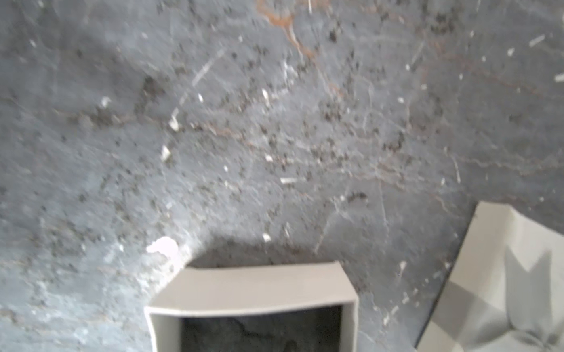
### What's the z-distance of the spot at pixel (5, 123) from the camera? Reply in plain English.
12.3 cm, roughly.

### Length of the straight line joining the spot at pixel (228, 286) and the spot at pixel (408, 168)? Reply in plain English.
That's roughly 9.2 cm.

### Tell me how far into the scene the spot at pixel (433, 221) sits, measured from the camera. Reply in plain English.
The camera is 12.1 cm from the spot at pixel (433, 221).

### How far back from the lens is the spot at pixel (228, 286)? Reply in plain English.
Maybe 11.0 cm.

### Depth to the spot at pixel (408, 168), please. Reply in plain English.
Estimated at 12.0 cm.

